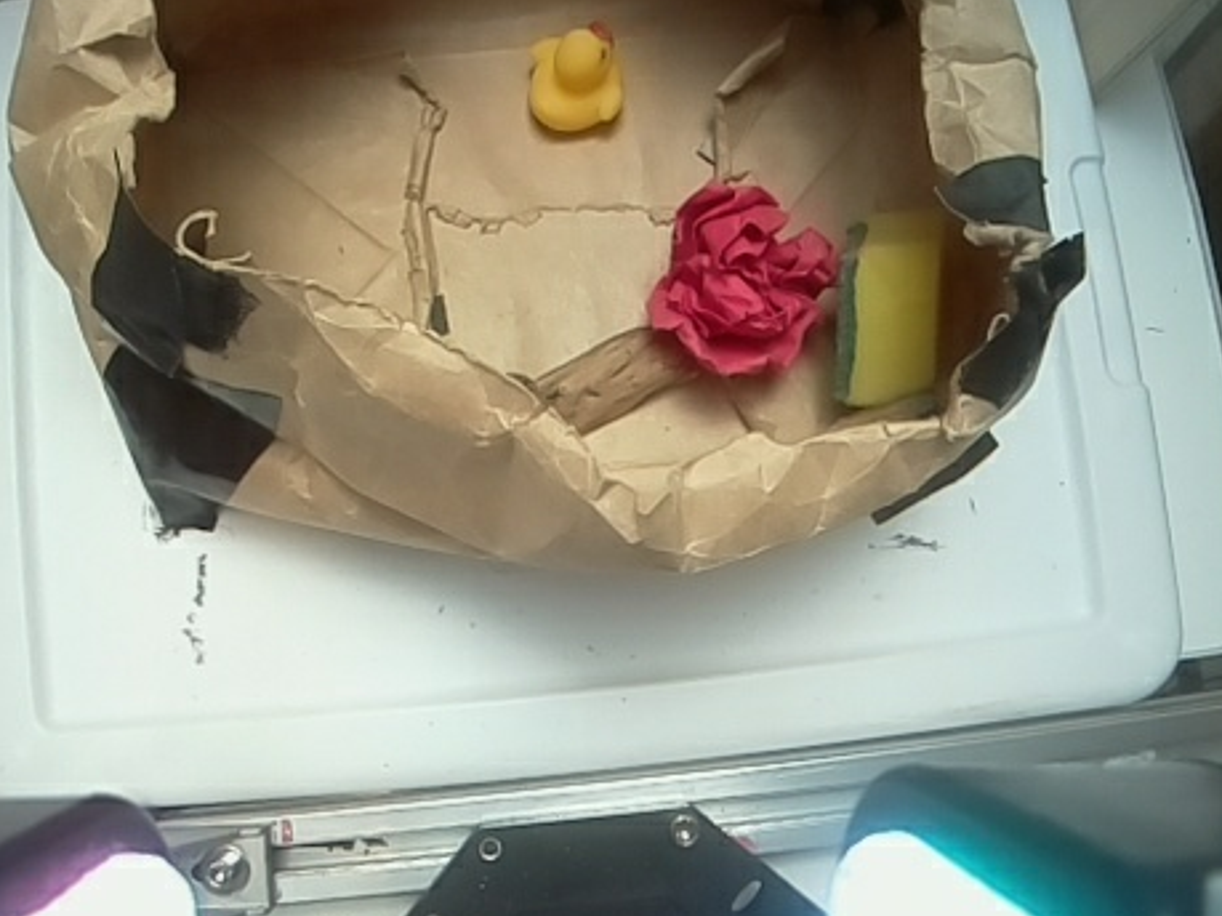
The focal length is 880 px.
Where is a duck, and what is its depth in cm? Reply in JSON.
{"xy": [576, 73], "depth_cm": 28.1}
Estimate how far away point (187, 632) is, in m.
0.29
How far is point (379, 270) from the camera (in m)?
0.30
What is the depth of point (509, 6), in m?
0.30
